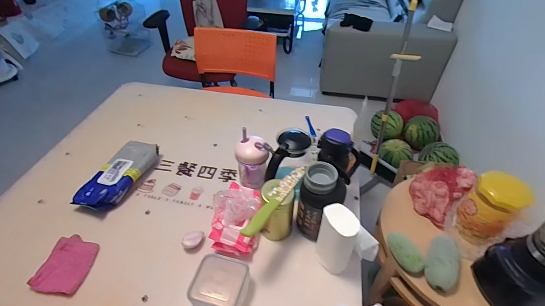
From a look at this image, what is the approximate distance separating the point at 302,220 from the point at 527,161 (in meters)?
1.51

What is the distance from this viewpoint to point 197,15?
6.631 ft

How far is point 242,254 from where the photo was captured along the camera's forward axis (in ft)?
2.38

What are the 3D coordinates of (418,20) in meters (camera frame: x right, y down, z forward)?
(1.077, -0.979, 2.240)

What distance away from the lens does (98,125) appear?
42.42 inches

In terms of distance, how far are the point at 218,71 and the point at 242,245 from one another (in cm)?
130.8

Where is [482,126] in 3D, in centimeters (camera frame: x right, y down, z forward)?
(131.7, -16.5, 190.7)

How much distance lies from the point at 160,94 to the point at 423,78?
6.317ft

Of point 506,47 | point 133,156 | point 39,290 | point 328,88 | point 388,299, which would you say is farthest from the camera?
point 328,88

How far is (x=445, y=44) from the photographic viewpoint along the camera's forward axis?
2131 mm

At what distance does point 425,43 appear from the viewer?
85.72 inches

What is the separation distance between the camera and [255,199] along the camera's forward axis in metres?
0.80

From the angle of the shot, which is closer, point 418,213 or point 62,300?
point 62,300

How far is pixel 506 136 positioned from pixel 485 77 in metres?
0.40

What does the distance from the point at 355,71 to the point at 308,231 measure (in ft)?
6.07

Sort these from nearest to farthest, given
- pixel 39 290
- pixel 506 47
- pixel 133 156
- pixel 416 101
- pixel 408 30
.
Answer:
1. pixel 39 290
2. pixel 133 156
3. pixel 408 30
4. pixel 506 47
5. pixel 416 101

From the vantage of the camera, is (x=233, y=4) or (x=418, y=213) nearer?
(x=418, y=213)

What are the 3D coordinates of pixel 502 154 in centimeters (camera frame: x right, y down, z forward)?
(133.5, 0.9, 176.5)

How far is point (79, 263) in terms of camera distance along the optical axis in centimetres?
71.1

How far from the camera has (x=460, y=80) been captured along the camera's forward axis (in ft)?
6.76

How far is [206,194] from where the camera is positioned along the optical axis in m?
0.89

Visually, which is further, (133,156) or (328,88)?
(328,88)

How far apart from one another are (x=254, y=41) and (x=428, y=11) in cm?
138.4
